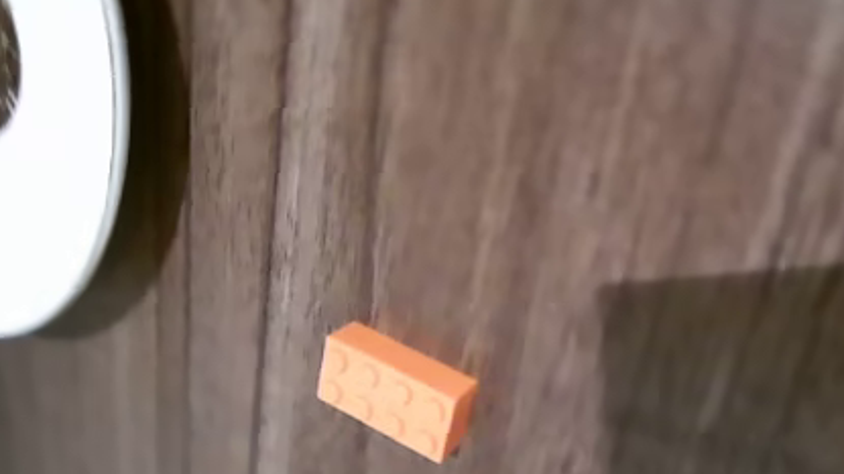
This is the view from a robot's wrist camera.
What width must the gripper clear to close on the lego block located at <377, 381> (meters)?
roughly 0.020 meters

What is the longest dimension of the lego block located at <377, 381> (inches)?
roughly 1.4 inches

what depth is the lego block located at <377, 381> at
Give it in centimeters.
roughly 15.7 centimeters

